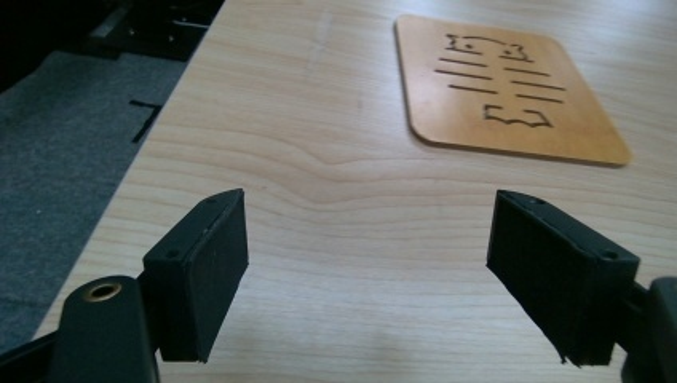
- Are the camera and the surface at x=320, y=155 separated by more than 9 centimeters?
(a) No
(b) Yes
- b
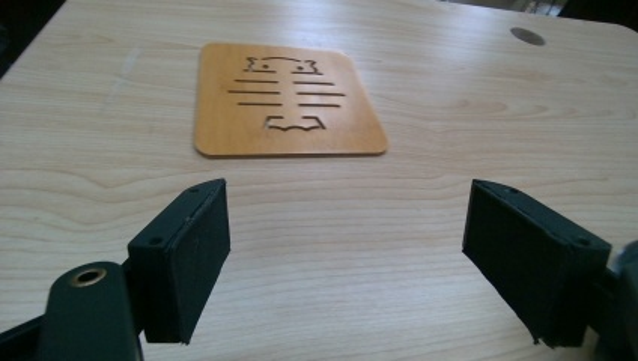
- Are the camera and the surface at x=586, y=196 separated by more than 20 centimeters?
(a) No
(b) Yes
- b
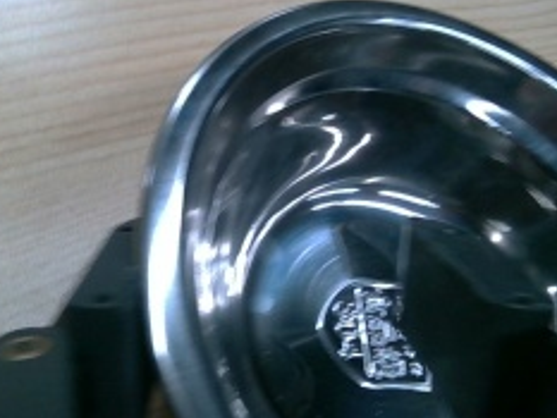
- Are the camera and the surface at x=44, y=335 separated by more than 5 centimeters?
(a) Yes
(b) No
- a
